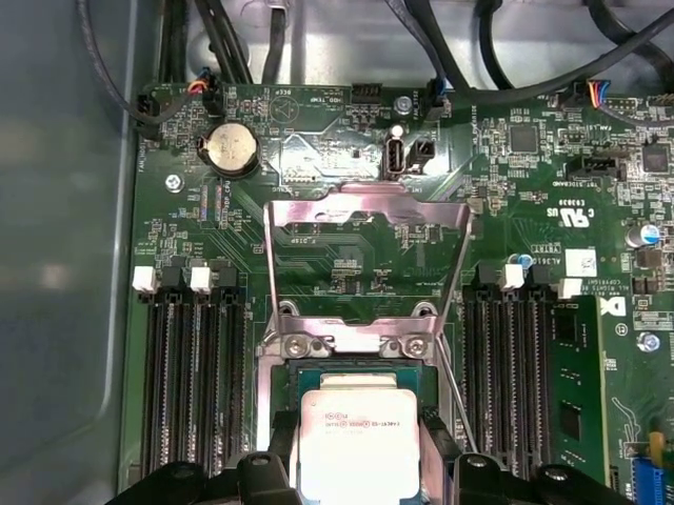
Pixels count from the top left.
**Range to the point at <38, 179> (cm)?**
11.7

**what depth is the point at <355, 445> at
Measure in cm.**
15.0

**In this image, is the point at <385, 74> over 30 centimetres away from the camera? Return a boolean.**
False

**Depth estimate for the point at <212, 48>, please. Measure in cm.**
18.9

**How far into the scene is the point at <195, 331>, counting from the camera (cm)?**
16.2

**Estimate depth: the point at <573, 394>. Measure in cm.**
14.8

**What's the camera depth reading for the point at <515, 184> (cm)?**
17.6

